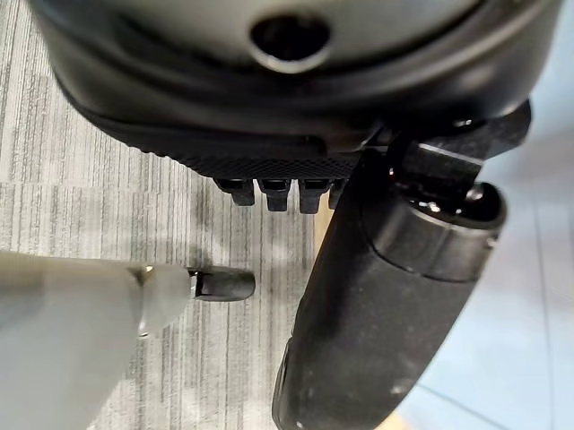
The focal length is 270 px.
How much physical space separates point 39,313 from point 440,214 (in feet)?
0.684

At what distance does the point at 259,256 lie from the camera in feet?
1.900

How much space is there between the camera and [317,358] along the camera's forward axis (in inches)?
3.45

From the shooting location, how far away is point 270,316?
1.902ft

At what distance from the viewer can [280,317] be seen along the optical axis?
0.585 metres

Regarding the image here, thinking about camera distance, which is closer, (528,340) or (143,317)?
(528,340)

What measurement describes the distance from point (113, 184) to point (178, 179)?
0.125 m

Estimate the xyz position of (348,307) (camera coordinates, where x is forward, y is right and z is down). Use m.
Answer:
(0.078, 0.014, 0.024)

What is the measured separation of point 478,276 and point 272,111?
0.215 ft

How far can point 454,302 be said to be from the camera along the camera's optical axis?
7.2 cm

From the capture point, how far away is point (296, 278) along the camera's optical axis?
596mm

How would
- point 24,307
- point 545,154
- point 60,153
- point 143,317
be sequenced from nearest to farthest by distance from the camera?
point 24,307 → point 545,154 → point 143,317 → point 60,153

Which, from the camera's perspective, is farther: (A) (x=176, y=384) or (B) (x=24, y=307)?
(A) (x=176, y=384)

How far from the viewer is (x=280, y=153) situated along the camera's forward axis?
0.072 metres

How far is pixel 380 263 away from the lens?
71 millimetres

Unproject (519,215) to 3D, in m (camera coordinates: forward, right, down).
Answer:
(0.202, 0.164, -0.008)

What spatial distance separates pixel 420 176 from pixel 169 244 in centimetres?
56.4

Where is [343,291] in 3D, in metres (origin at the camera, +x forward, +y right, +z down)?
(0.078, 0.013, 0.019)

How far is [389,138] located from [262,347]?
589 mm

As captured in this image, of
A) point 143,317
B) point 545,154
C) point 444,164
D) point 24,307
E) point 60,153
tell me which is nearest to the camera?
point 444,164

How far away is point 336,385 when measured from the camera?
3.46 inches

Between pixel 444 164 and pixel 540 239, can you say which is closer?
pixel 444 164

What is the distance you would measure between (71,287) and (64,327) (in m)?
0.025
